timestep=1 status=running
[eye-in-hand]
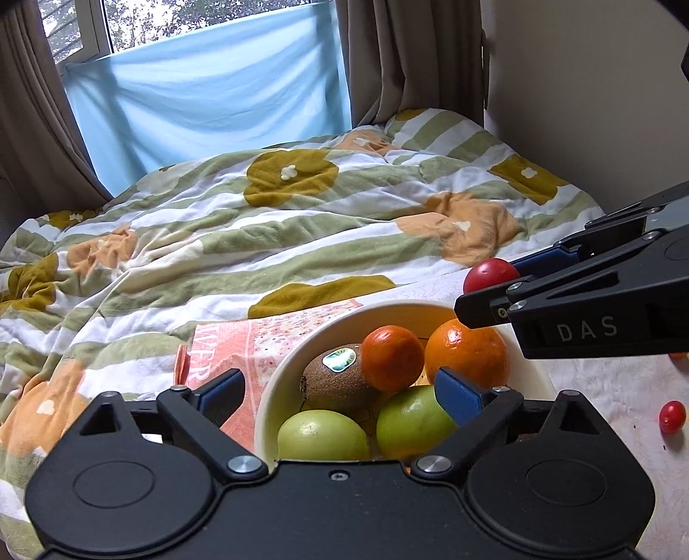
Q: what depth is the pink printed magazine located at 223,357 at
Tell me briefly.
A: Roughly 270 mm from the viewpoint.
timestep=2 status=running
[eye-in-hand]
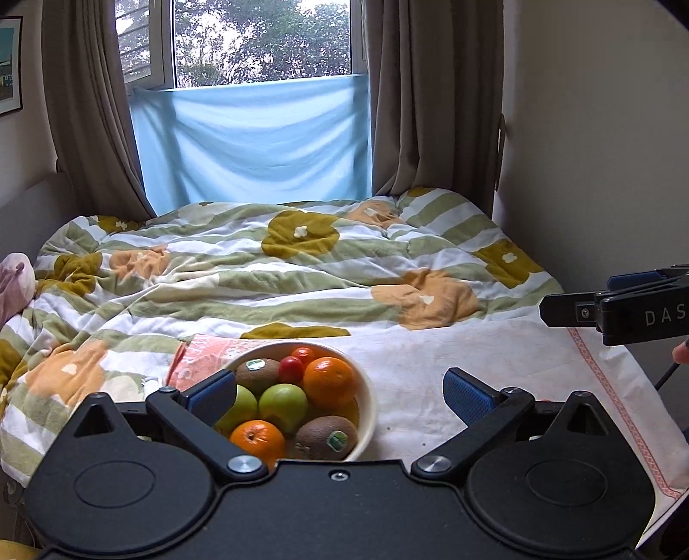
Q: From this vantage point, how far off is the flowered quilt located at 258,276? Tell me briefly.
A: 886 mm or so.
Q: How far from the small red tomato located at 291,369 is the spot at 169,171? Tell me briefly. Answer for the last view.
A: The distance is about 1482 mm.
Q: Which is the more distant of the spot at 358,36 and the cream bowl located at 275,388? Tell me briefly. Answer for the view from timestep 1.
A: The farther one is the spot at 358,36.
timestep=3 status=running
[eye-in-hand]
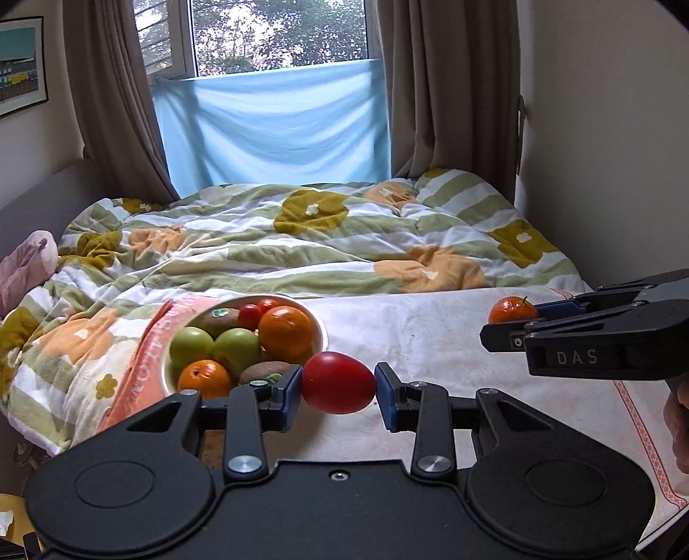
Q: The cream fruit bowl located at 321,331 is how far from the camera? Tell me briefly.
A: 359 mm or so.
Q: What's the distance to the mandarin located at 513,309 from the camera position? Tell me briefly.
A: Maybe 189 mm.
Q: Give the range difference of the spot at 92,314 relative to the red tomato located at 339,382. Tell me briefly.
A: My estimate is 627 mm.
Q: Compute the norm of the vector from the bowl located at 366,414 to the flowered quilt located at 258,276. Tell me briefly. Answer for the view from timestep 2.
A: roughly 638 mm
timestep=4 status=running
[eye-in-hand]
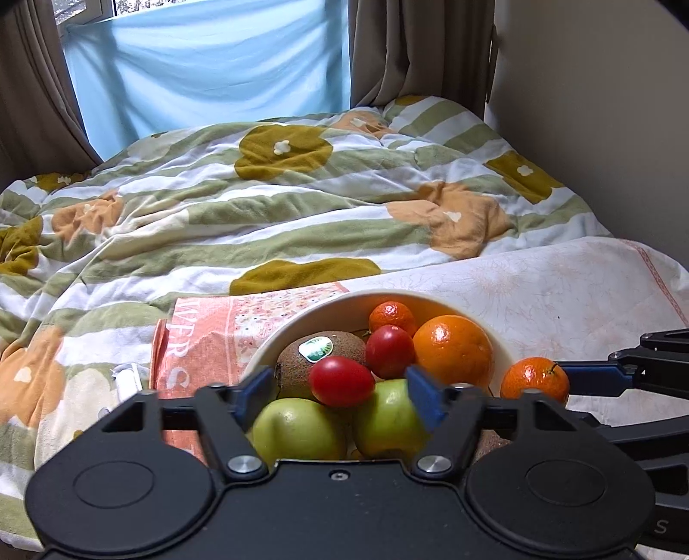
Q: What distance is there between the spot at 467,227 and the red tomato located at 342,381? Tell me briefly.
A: Estimated: 560 mm.
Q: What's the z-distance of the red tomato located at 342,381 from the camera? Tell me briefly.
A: That's 164 mm.
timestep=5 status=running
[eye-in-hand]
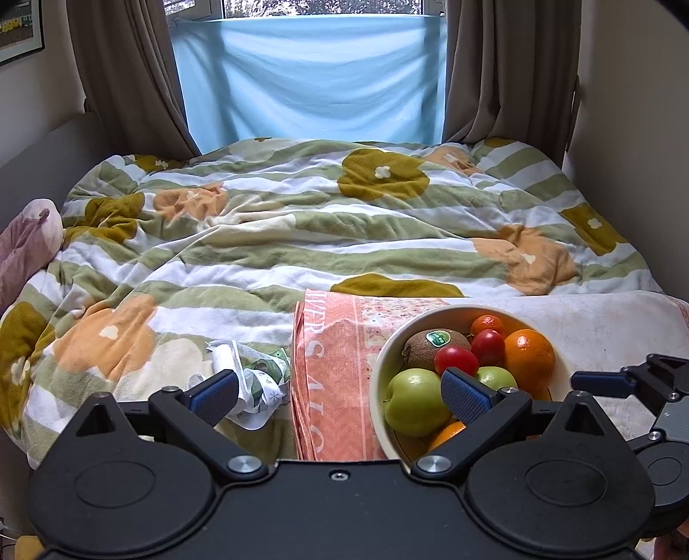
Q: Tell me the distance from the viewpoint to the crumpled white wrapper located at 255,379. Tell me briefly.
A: Somewhere near 474 mm.
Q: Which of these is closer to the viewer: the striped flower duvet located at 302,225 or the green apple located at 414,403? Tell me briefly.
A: The green apple is the nearer one.
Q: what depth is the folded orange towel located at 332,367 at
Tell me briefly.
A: Somewhere near 303 mm.
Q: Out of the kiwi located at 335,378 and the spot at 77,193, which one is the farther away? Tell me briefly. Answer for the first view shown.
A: It's the spot at 77,193.
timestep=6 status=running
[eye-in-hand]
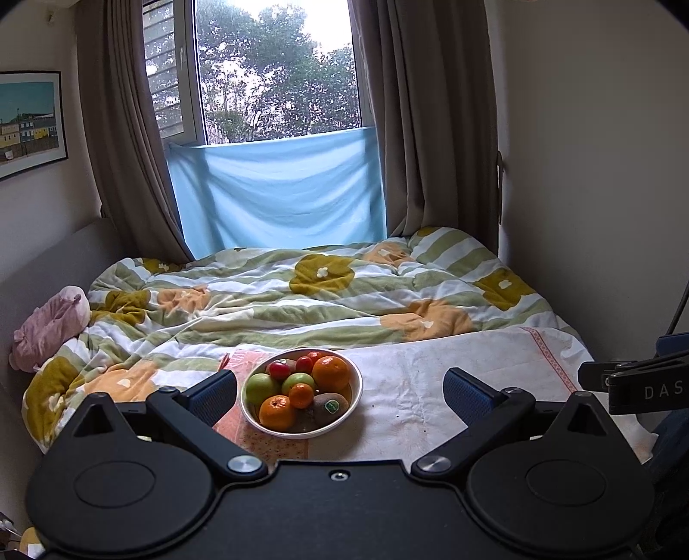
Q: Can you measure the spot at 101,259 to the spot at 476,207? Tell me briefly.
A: Around 1947 mm, point to point.
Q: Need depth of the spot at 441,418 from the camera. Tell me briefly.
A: The camera is 450 mm from the spot at 441,418.
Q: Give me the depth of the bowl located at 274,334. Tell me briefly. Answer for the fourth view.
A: It's roughly 218 mm from the lens.
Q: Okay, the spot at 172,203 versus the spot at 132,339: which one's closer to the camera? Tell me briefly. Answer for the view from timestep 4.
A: Looks like the spot at 132,339.
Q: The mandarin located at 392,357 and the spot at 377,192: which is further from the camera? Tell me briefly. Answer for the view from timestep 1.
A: My answer is the spot at 377,192.
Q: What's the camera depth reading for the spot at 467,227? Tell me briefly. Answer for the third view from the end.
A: 620 mm or so.
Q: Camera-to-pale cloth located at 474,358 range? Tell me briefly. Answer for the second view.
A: Approximately 426 mm.
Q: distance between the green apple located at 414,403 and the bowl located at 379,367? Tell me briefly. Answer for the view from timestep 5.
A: I get 51 mm.
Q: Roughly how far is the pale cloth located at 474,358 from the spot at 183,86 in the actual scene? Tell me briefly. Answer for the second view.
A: Looks like 1622 mm.
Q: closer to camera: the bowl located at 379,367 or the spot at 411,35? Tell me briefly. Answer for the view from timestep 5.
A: Should be the bowl located at 379,367.
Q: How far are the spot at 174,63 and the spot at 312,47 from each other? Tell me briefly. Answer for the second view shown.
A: I get 669 mm.
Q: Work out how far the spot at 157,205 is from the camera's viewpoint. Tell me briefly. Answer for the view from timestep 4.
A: It's 675 mm away.
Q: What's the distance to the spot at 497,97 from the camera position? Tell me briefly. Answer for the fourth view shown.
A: About 1066 mm from the camera.
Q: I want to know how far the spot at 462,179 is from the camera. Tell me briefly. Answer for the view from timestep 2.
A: I'd say 1380 mm.
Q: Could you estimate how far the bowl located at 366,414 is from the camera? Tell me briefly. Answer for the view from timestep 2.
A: Its depth is about 334 mm.
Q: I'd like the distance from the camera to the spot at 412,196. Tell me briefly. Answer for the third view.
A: I'd say 1225 mm.
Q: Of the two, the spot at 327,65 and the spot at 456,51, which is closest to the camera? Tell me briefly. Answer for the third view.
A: The spot at 456,51 sits closer.
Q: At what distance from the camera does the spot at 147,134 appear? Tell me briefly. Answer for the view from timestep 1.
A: Close to 1052 mm.
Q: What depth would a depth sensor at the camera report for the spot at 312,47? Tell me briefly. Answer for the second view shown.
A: The camera is 1148 mm from the spot at 312,47.
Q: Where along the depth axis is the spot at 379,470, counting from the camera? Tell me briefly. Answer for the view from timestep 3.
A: The spot at 379,470 sits about 62 mm away.
